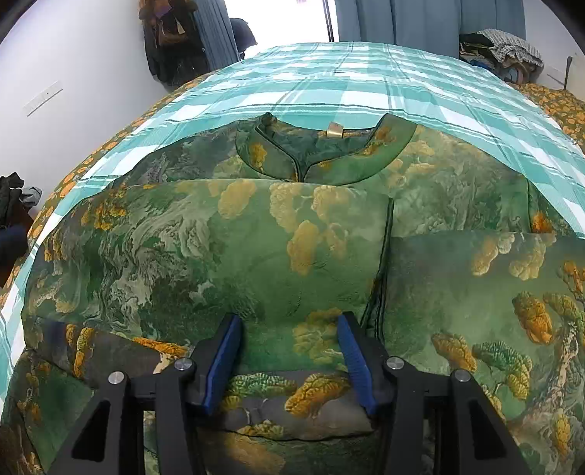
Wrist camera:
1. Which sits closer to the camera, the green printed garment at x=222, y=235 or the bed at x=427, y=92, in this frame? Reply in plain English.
The green printed garment.
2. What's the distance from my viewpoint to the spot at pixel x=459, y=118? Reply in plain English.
The camera is 26.4 centimeters from the spot at pixel x=459, y=118.
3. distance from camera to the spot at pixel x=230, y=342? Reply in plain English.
I'd estimate 8.5 centimeters.
